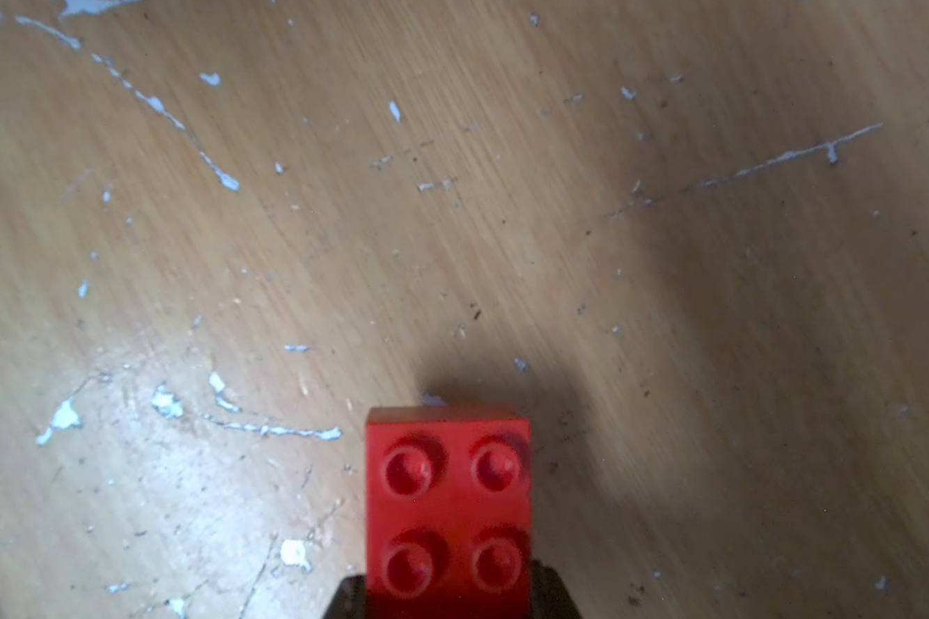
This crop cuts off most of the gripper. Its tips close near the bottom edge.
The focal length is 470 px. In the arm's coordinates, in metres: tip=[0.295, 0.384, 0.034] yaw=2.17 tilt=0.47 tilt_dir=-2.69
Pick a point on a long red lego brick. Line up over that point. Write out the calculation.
Long red lego brick: pixel (448, 498)
Where the gripper would land: (432, 601)
Offset right in the image: about 0.001 m
Offset up in the image: about 0.023 m
Image right, in the arm's axes = (cos(yaw), sin(yaw)) = (cos(2.17), sin(2.17)) = (-0.564, 0.826)
Image up, in the arm's axes = (-sin(yaw), cos(yaw)) = (-0.826, -0.564)
Move = offset right * image right + offset up * image up = 0.001 * (-0.564, 0.826) + 0.023 * (-0.826, -0.564) = (-0.020, -0.012) m
New position = tip + move = (0.295, 0.384) + (-0.020, -0.012) = (0.275, 0.372) m
Length of the move = sqrt((-0.020)^2 + (-0.012)^2) = 0.023 m
Lined up to begin with (within 0.02 m)? 0.023 >= 0.02, so no
